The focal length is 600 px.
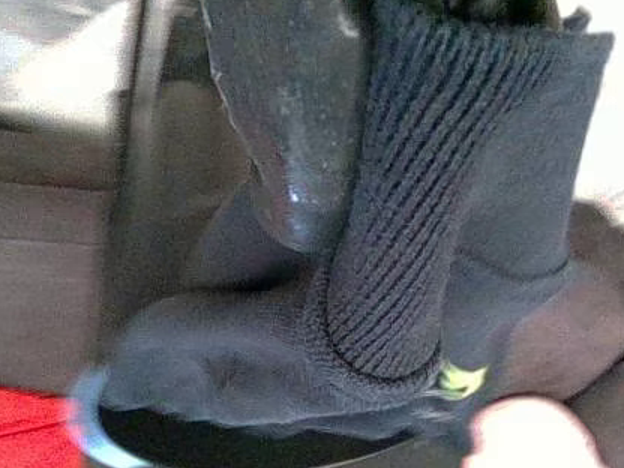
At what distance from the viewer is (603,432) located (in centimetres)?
88.9

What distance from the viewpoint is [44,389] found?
748mm

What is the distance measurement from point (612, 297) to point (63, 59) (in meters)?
0.884

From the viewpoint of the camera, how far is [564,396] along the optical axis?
0.895 meters

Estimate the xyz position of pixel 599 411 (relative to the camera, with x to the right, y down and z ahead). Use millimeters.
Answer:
(451, 277, 894)

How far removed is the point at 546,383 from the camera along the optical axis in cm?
86.5

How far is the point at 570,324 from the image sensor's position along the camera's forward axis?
0.850m

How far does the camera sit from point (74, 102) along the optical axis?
36.01 inches

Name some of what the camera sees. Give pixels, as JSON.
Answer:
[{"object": "dark ribbed knit garment", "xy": [437, 266]}]

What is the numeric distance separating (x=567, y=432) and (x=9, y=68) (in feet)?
3.151

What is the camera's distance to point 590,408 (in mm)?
904

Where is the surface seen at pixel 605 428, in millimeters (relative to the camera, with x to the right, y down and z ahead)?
(459, 302, 887)

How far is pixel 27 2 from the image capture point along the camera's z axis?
81.1cm

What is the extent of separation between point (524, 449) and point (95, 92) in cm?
82.2
